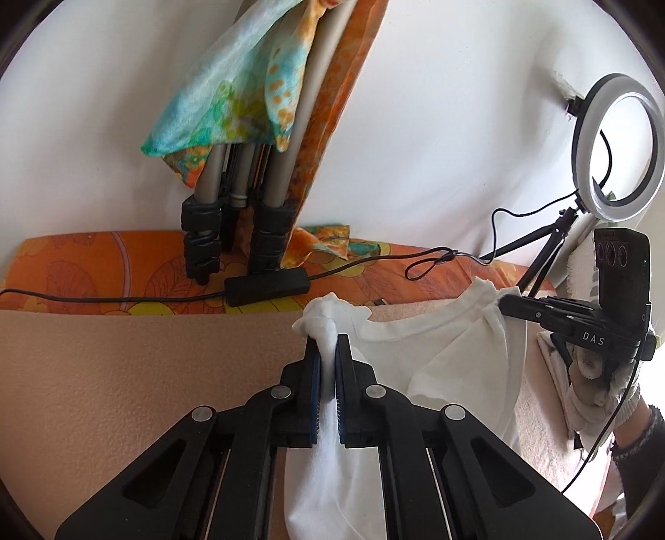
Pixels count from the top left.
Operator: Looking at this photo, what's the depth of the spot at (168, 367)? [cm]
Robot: Roughly 13.8 cm from the viewpoint.
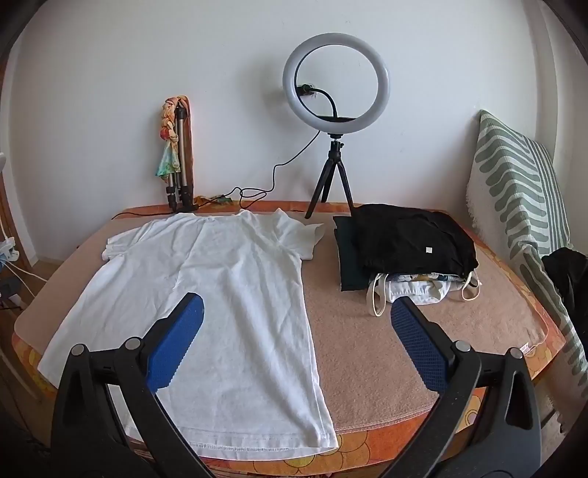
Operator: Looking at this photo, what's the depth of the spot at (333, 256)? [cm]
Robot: Roughly 42.3 cm from the viewpoint.
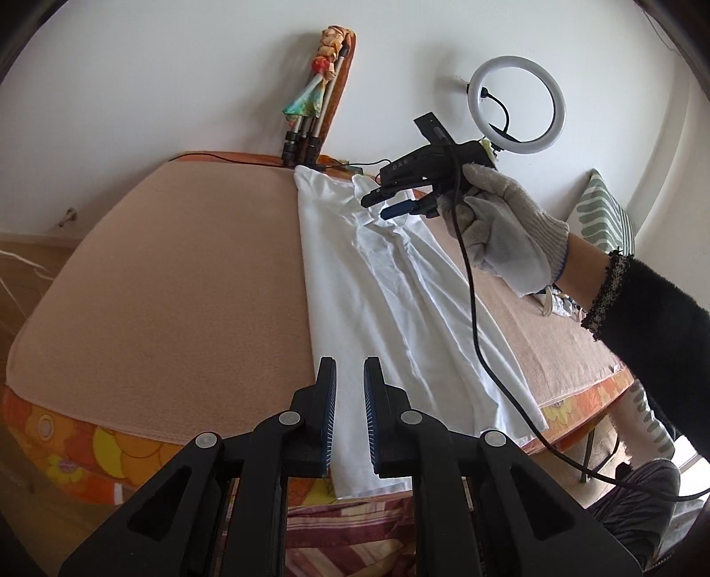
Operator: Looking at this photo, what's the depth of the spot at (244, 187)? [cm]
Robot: Roughly 40.3 cm from the viewpoint.
